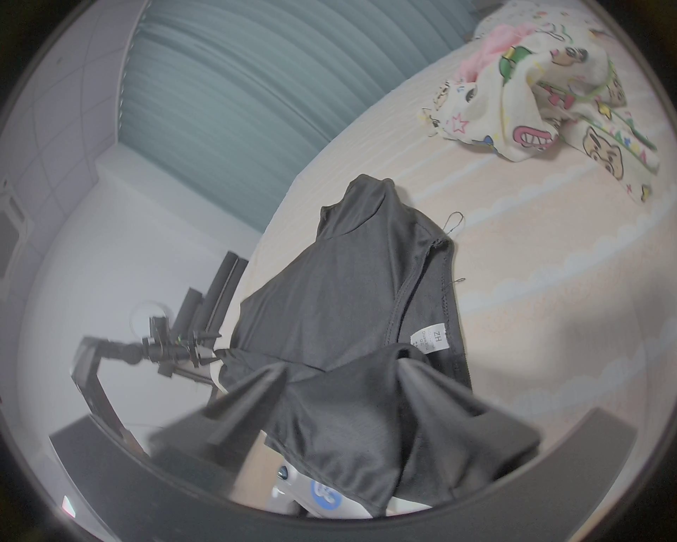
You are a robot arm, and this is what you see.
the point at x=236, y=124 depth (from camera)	1.25 m
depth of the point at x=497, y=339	0.09 m
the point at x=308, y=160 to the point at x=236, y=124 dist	0.78 m
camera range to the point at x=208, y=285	1.86 m
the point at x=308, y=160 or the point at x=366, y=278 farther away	the point at x=308, y=160
